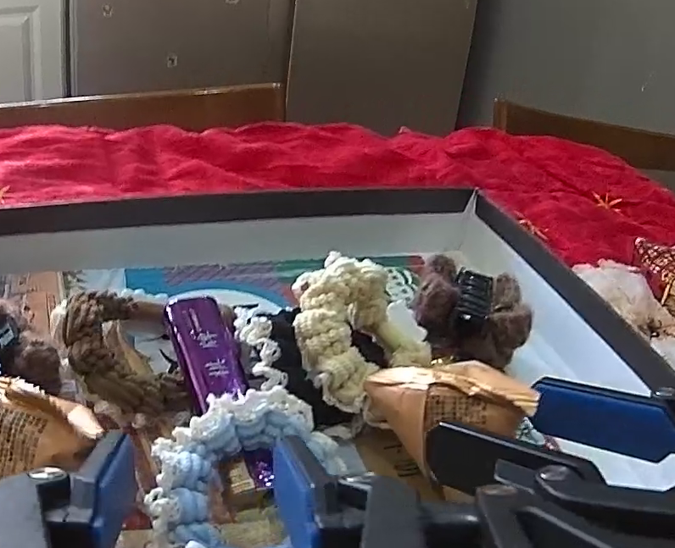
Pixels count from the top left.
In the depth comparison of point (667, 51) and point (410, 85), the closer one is point (667, 51).
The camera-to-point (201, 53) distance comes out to 1.22 m.
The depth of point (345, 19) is 1.30 m.
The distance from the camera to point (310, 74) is 1.33 m.
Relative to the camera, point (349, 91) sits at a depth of 1.39 m.
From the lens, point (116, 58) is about 1.16 m away.
